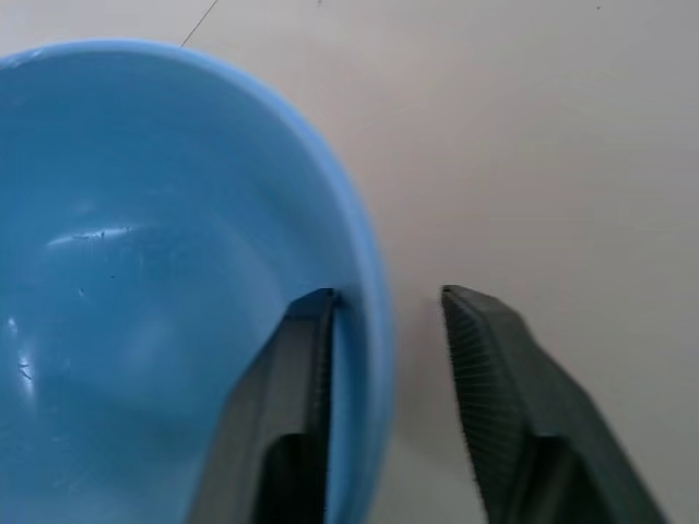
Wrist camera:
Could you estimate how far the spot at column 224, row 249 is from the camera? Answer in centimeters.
11.5 centimeters
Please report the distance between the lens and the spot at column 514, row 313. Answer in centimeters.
7.9 centimeters
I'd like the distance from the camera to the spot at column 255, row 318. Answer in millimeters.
115 millimeters
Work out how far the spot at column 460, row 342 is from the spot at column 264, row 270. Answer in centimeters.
5.3 centimeters
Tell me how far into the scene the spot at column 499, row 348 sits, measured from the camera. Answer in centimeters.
7.2 centimeters
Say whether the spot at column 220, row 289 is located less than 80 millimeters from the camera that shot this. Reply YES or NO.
NO
